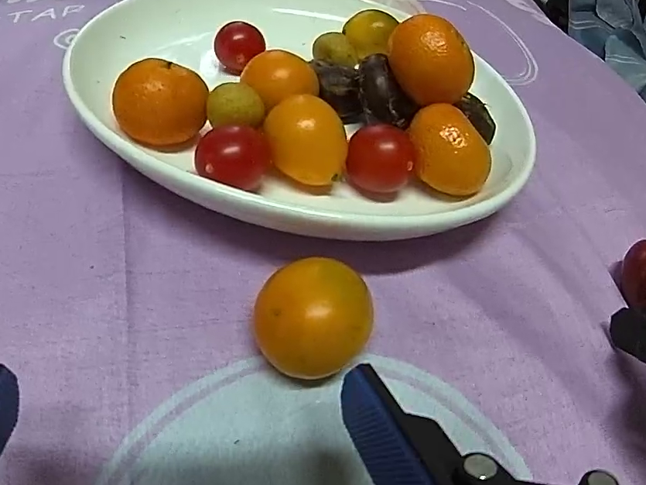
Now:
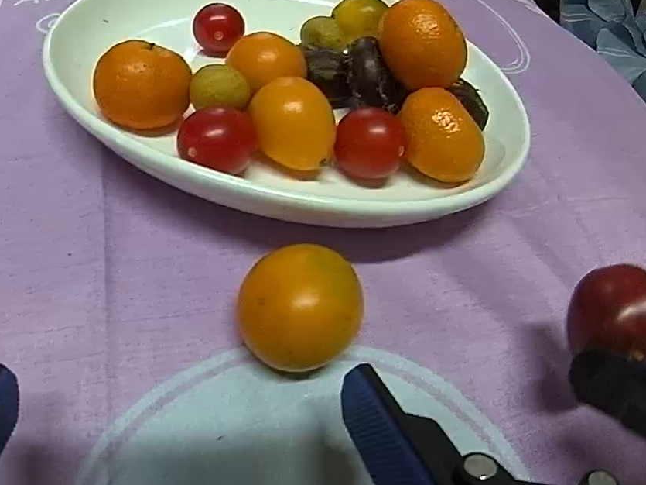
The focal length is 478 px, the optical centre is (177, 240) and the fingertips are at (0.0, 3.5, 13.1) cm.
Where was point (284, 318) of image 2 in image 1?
[298, 328]
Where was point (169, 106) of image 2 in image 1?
[186, 123]
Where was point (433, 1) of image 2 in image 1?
[441, 18]
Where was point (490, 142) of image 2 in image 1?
[497, 156]
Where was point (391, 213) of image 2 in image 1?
[401, 227]
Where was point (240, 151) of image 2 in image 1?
[255, 167]
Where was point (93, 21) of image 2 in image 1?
[111, 38]
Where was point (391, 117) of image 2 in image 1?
[400, 133]
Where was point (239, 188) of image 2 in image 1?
[254, 203]
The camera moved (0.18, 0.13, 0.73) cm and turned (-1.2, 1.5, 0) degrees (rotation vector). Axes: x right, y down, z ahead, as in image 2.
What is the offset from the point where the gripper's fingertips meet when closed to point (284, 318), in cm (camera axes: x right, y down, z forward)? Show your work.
In image 1: (298, 328)
Lens distortion: small
Without the rotation = (298, 328) rotated by (1.2, -1.5, 0) degrees = (284, 317)
Parallax in y = 317 - 318 = -1 px, too small to triangulate
Depth by eye ≈ 12.5 cm
Right of the camera = (x - centre x) × depth / focal length = (284 - 177) × 12.5 / 478 = 2.8 cm
Down from the camera = (y - centre y) × depth / focal length = (318 - 240) × 12.5 / 478 = 2.0 cm
Offset = (right, down, depth) - fingertips = (2.8, 2.0, 12.5) - (0.0, 3.5, 13.1) = (2.8, -1.5, -0.6) cm
Would closing now pinch that exact spot? maybe
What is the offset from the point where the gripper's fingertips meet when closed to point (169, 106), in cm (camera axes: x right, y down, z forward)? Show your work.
In image 1: (186, 123)
Lens distortion: small
Without the rotation = (186, 123) rotated by (1.2, -1.5, 0) degrees = (173, 112)
Parallax in y = 112 - 106 = 6 px, too small to triangulate
Depth by eye ≈ 19.3 cm
Right of the camera ≈ -0.3 cm
Down from the camera ≈ -5.6 cm
Offset = (right, down, depth) - fingertips = (-0.3, -5.6, 19.3) - (0.0, 3.5, 13.1) = (-0.3, -9.1, 6.2) cm
Would closing now pinch that exact spot? no
